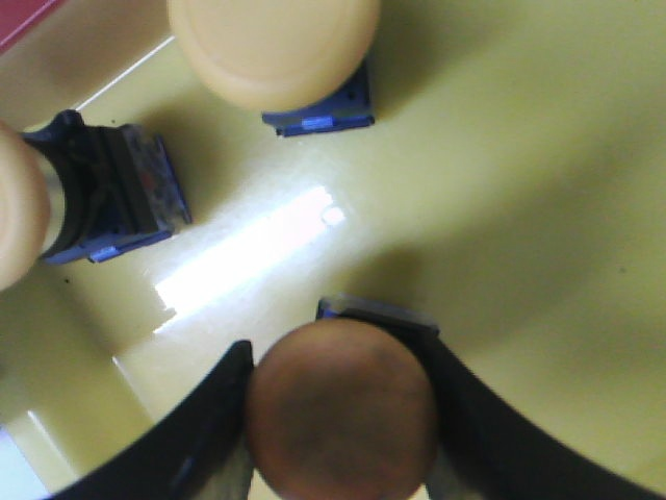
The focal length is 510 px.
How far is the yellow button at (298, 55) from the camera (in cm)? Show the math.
Real size ≈ 3.4 cm
Edges: (186, 55), (364, 55)
Size in the image = 364 - 186 = 178 px
Depth = focal length · real size / size in the image = 510 · 3.4 / 178 = 9.7 cm
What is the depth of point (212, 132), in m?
0.17
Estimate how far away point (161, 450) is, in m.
0.07
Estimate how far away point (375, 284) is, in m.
0.17
